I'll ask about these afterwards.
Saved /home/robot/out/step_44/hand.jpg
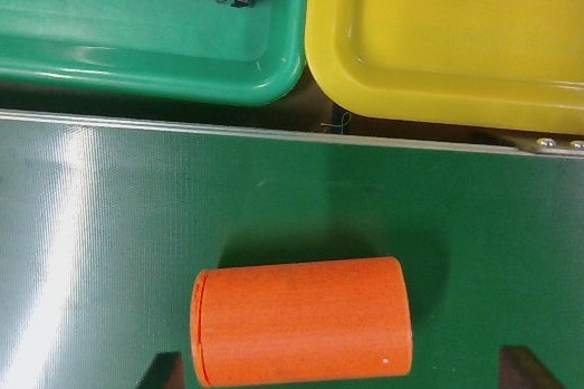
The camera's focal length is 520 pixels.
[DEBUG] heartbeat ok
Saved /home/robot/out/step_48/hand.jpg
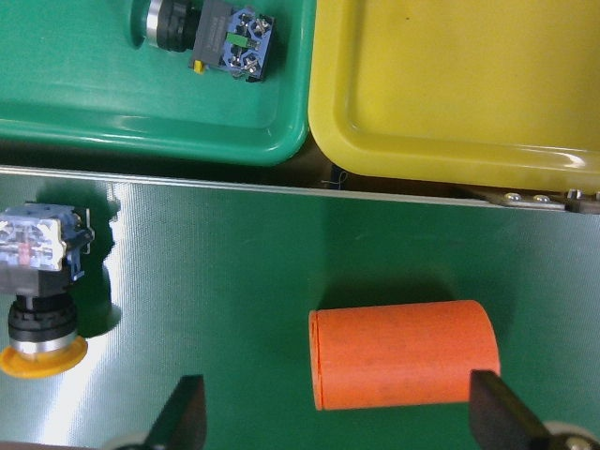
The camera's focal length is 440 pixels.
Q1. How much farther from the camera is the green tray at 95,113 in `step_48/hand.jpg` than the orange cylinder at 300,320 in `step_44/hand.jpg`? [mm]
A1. 76

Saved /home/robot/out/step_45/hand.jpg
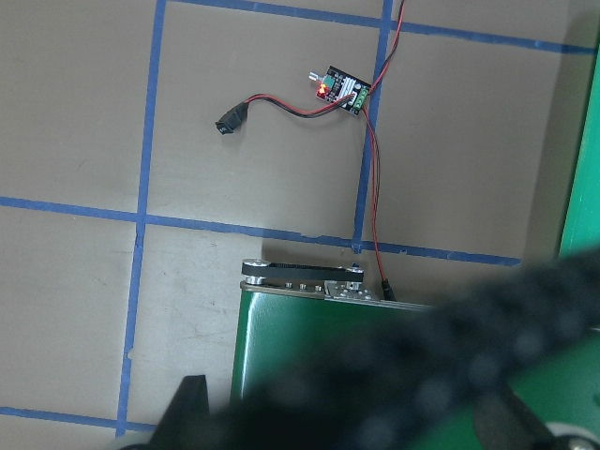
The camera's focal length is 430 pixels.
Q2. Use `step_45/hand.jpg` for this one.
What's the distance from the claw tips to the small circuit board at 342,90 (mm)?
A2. 363

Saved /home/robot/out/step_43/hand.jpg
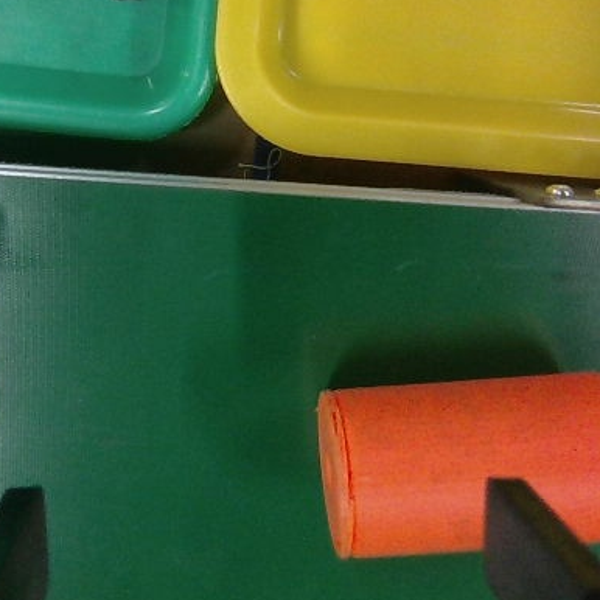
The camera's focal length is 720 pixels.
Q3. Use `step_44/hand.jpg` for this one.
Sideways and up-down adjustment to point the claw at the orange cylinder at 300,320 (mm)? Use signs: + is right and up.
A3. [-11, 1]

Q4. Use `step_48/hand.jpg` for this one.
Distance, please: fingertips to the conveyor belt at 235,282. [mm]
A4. 79

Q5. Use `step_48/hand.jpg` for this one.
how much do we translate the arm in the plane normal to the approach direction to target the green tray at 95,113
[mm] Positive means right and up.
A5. [-138, 113]

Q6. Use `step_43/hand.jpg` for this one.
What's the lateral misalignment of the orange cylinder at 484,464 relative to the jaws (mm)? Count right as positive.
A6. 60

